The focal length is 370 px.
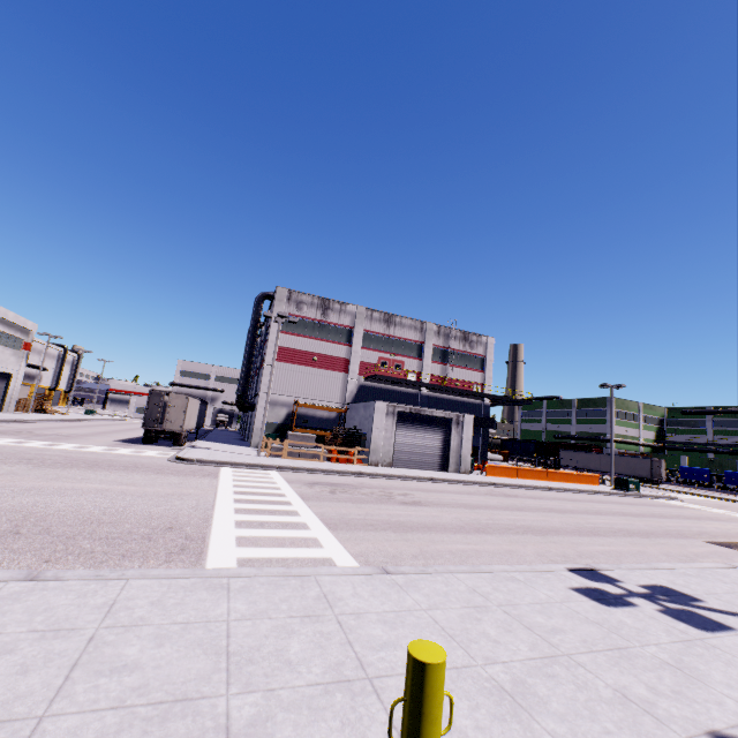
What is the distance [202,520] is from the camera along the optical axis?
9227 millimetres

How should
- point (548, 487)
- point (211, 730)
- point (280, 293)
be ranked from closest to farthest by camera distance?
point (211, 730) < point (548, 487) < point (280, 293)

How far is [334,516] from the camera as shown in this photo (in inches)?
448

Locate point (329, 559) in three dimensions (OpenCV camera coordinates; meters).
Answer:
(-0.81, 3.88, 7.50)

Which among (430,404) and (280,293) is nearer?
(280,293)

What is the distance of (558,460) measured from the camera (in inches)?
1564

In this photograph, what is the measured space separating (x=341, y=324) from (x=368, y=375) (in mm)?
5705

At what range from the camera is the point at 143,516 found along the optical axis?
9.04 m

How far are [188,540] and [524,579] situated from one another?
6717mm

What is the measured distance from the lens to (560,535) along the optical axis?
1234 cm

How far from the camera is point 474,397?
134 feet

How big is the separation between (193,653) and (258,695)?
919 millimetres

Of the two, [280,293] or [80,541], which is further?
[280,293]

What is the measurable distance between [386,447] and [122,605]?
24440 mm

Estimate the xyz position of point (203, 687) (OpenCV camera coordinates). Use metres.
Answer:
(-1.44, 2.78, 3.21)

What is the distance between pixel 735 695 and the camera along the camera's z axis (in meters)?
4.00

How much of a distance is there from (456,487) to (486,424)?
1836 cm

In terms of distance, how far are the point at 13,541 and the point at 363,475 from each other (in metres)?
17.4

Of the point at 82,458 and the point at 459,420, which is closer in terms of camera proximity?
the point at 82,458

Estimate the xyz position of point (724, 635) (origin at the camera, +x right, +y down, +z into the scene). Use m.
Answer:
(5.27, 3.96, 5.47)

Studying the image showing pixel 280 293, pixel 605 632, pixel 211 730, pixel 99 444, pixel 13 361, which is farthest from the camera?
pixel 13 361

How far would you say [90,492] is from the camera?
10711mm

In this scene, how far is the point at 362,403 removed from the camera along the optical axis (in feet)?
103
